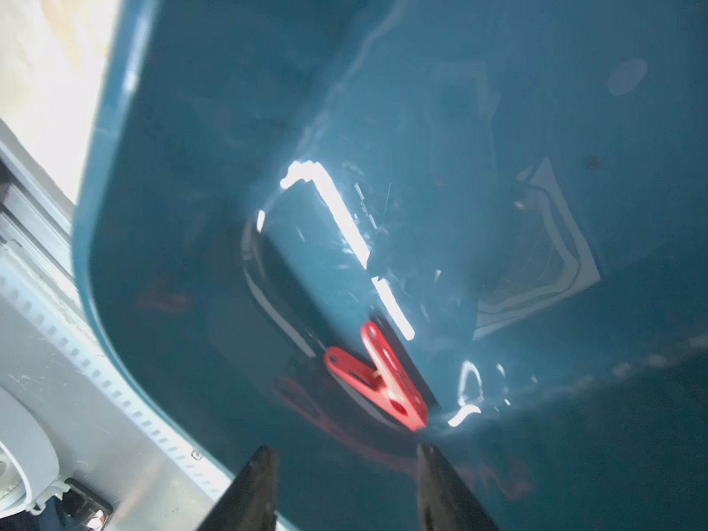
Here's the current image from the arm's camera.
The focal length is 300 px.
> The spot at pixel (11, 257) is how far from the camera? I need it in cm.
21.2 centimeters
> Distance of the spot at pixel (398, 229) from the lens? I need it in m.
0.115 meters
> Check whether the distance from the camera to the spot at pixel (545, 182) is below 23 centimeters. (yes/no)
yes
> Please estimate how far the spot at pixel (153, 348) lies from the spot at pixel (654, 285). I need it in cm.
16.3 centimeters
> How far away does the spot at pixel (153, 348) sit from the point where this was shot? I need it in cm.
9.5 centimeters
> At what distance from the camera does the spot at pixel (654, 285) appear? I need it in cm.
9.7 centimeters
